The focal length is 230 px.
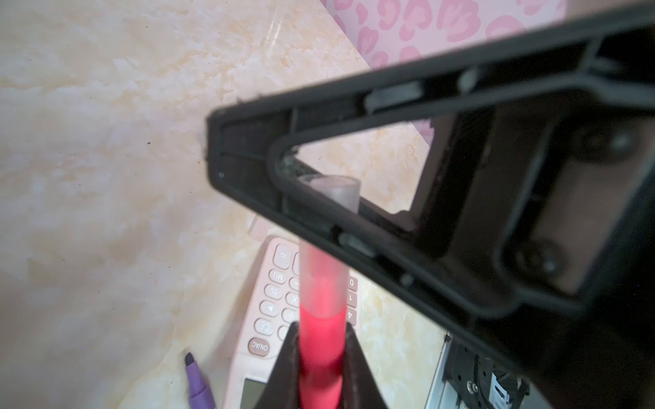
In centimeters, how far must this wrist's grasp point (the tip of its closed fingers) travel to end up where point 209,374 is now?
14.4

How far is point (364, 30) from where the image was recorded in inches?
22.05

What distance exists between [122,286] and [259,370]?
121 mm

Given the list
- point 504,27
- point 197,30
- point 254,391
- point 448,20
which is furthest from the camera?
point 448,20

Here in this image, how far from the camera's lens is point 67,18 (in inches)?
9.21

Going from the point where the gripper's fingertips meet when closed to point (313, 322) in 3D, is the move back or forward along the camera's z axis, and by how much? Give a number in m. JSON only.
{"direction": "back", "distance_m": 0.025}

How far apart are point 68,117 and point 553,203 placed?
1.040 ft

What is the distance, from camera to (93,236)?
0.179 m

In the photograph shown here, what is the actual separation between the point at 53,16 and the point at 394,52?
568mm

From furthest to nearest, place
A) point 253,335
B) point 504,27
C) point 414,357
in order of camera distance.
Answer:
1. point 504,27
2. point 414,357
3. point 253,335

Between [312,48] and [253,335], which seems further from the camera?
[312,48]

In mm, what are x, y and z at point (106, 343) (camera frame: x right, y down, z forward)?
(-149, 92, 161)

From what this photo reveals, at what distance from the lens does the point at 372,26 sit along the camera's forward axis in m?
0.545

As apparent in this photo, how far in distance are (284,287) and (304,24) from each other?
0.480 metres

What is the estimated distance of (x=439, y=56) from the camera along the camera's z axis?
0.120 feet

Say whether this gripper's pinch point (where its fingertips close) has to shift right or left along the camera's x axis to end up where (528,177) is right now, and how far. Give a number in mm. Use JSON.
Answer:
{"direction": "right", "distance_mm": 40}

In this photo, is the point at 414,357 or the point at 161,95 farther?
the point at 414,357

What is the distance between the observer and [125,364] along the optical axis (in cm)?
16.2

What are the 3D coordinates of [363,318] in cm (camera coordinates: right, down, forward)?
(5.2, 12.6, 27.0)

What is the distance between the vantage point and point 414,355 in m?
0.286

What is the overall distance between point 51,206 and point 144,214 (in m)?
0.058

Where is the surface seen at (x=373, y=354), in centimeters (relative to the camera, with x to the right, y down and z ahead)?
(6.2, 15.8, 25.8)

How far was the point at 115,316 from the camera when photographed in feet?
0.552

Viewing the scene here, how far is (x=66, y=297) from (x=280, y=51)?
395mm

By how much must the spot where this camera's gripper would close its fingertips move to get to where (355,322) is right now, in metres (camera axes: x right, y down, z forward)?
(0.039, 0.065, 0.146)

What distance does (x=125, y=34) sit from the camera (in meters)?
0.259

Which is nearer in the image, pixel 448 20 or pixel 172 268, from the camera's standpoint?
pixel 172 268
